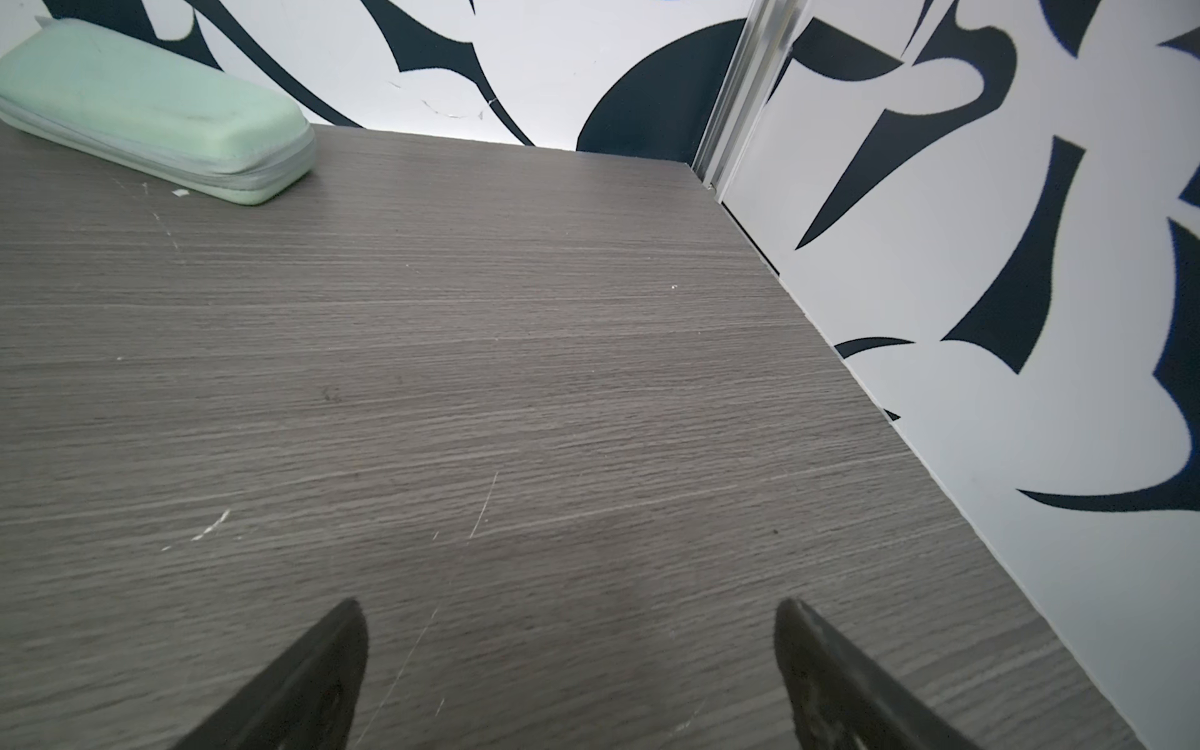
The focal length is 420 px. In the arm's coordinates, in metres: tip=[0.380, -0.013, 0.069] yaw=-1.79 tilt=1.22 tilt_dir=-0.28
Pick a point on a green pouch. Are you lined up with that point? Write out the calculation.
Green pouch: pixel (94, 89)
Where the gripper would land if it went straight down: (550, 670)
Gap right in the picture ≈ -0.276 m
Gap up in the picture ≈ 0.250 m
Picture right, in the arm's axes = (cos(yaw), sin(yaw)) = (cos(-1.79), sin(-1.79)) = (-0.217, -0.976)
Picture up, in the arm's axes = (-sin(yaw), cos(yaw)) = (0.976, -0.217)
Move = gap right × picture right + gap up × picture up = -0.276 × (-0.217, -0.976) + 0.250 × (0.976, -0.217) = (0.304, 0.215) m
Goal = tip + move = (0.380, -0.013) + (0.304, 0.215) = (0.684, 0.202) m
Distance to move = √(0.304² + 0.215²) = 0.372 m
Lined up (within 0.02 m)? 0.372 ≥ 0.02, so no
